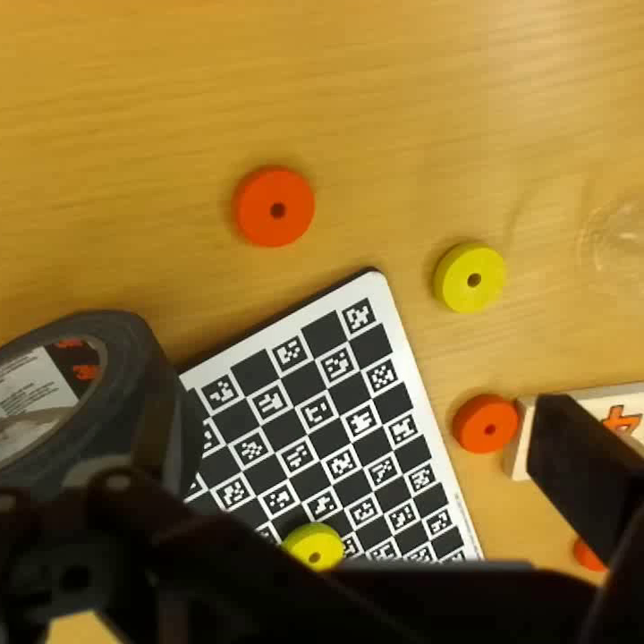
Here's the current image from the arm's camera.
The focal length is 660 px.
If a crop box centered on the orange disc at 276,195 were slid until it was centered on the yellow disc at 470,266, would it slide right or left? right
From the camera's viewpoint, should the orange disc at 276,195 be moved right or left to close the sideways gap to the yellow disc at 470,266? right
